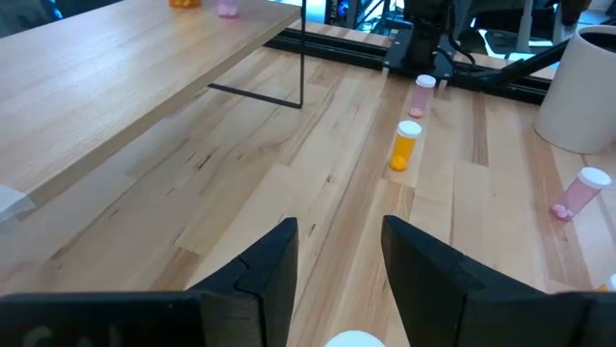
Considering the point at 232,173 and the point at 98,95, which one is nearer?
the point at 98,95

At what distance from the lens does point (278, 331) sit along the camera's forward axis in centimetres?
7.4

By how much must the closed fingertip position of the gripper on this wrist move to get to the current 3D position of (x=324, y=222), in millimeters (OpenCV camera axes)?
(5, 30, 227)

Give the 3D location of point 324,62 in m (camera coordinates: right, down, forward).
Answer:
(0.027, -0.229, 0.623)

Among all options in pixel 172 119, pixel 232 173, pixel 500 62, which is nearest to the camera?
pixel 232 173

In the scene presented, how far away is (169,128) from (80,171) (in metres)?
0.281

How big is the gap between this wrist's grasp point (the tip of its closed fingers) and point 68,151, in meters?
0.166

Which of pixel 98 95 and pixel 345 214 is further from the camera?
pixel 345 214

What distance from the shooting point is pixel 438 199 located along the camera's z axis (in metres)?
0.371

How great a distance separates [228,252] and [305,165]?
150mm

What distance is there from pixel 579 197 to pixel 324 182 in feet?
0.920

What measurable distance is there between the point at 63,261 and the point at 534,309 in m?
0.360

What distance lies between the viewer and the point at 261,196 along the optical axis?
14.08 inches

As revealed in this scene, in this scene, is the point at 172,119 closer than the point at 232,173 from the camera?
No

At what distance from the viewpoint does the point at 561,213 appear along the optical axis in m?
0.357

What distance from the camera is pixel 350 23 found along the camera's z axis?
6.056ft

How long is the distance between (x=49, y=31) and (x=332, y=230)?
0.336 metres

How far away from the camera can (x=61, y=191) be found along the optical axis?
0.166m

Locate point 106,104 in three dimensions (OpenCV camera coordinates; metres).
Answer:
(-0.141, -0.049, 0.212)

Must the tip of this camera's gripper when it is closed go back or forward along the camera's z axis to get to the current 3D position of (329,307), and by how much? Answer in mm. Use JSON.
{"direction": "forward", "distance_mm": 160}

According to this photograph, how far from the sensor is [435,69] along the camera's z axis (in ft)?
1.860

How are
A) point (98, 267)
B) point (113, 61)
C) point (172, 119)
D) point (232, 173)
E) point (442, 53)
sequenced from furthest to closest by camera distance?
point (442, 53) > point (172, 119) > point (232, 173) > point (98, 267) > point (113, 61)

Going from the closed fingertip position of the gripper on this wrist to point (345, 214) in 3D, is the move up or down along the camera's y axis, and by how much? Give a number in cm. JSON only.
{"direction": "down", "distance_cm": 2.3}

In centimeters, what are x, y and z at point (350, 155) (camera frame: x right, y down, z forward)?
(5.3, -2.8, 41.9)

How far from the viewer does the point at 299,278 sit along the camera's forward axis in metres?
0.288

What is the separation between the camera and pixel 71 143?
0.596 ft

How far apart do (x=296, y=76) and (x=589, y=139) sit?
46.0cm
